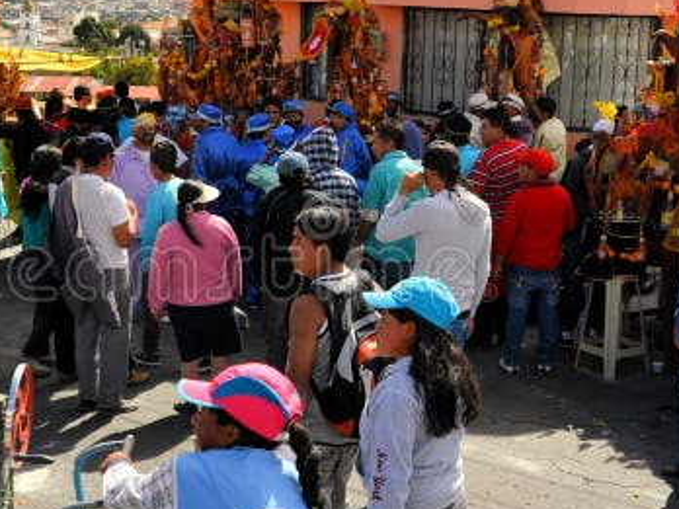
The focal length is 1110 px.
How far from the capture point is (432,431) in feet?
13.8

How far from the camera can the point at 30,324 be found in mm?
10141

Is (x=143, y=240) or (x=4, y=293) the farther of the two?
(x=4, y=293)

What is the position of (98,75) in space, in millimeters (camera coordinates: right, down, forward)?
(-8301, -6202, 37592)

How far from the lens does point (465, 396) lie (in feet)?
14.0

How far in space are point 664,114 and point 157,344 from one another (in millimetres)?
4496

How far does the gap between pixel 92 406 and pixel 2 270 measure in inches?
180

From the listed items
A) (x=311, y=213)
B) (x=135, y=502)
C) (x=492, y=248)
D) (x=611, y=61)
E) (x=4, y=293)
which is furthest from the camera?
(x=611, y=61)

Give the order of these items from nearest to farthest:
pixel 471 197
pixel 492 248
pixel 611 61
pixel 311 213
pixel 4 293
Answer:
pixel 311 213
pixel 471 197
pixel 492 248
pixel 4 293
pixel 611 61

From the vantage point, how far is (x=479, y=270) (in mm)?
7562

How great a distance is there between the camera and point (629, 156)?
30.3 ft

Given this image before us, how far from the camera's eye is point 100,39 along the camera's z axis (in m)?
65.8

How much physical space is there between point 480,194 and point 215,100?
6.26 m

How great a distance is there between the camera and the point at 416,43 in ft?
49.1

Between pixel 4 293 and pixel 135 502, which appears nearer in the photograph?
pixel 135 502

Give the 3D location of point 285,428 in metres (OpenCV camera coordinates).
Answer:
(-0.17, 0.53, 3.38)

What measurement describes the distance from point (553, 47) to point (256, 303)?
4.93 meters

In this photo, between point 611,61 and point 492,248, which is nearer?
point 492,248

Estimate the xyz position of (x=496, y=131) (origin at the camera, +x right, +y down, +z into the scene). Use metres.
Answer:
(1.25, -0.99, 9.18)

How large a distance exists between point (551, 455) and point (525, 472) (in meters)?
0.38

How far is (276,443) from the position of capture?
339 centimetres

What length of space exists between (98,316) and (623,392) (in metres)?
4.03

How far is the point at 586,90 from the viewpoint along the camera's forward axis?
1326cm
